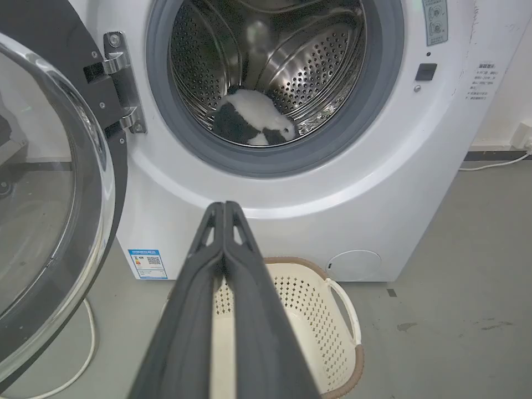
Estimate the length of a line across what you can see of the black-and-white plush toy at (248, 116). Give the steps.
Physical span ~ 18.4 cm
Endpoints: (215, 111), (294, 125)
Span in pixels = sqrt((294 - 215)**2 + (125 - 111)**2) = 80 px
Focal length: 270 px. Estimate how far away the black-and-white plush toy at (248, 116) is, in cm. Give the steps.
Depth = focal length * physical span / span in pixels = 270 * 18.4 / 80 = 62.1 cm
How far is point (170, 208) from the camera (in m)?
0.496
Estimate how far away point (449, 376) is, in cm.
47.6
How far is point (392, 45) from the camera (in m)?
0.327
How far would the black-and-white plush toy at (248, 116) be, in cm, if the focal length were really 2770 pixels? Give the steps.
Depth = focal length * physical span / span in pixels = 2770 * 18.4 / 80 = 637.1 cm
